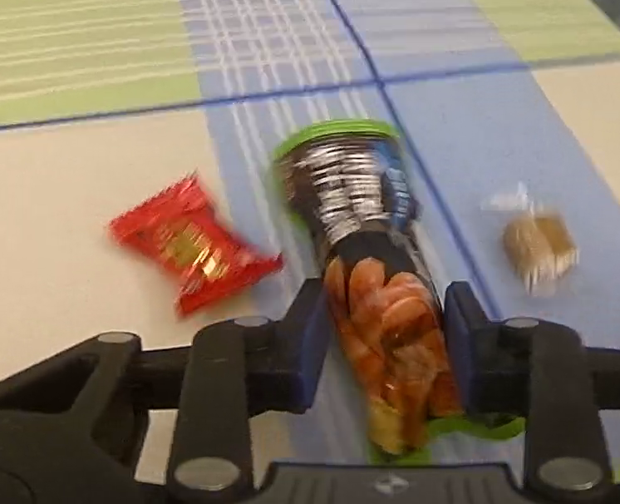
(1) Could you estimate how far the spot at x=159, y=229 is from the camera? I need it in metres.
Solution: 0.183 metres.
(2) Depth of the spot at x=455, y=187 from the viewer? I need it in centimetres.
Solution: 22.2 centimetres.
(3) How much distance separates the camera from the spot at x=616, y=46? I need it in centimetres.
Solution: 29.5 centimetres.
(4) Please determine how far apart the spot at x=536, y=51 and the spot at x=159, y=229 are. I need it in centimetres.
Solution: 20.6 centimetres.
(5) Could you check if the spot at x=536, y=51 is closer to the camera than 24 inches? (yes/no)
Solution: Yes.
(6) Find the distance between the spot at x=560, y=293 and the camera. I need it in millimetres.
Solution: 199 millimetres.
